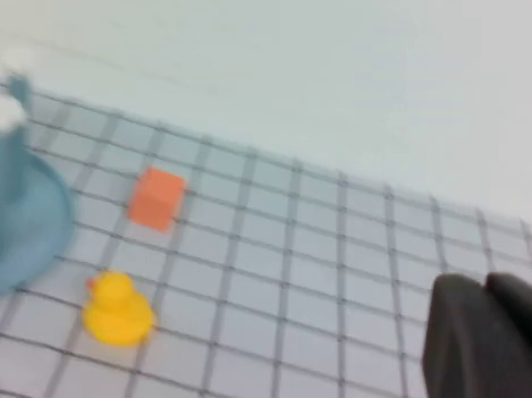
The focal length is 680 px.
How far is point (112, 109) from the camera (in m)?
0.687
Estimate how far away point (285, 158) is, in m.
0.688
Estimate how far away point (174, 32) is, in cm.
62.7
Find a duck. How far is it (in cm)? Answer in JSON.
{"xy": [119, 318], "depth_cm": 46.5}
